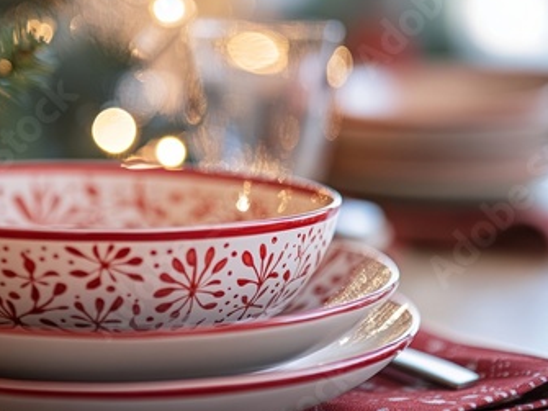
(1) In three-dimensional space, how far apart are the red and white floral bowl at pixel (x=98, y=241) and the silver fork at pixel (x=434, y=369)?
(A) 27cm
(B) 12cm
(C) 18cm
Solution: (C)
(2) which is nearer, the red and white floral bowl at pixel (x=98, y=241) or the silver fork at pixel (x=434, y=369)
(A) the red and white floral bowl
(B) the silver fork
Solution: (A)
(3) How far does the camera sit from the white plate at pixel (x=123, y=349)?
(A) 59cm
(B) 18cm
(C) 32cm
(D) 10cm
Solution: (A)
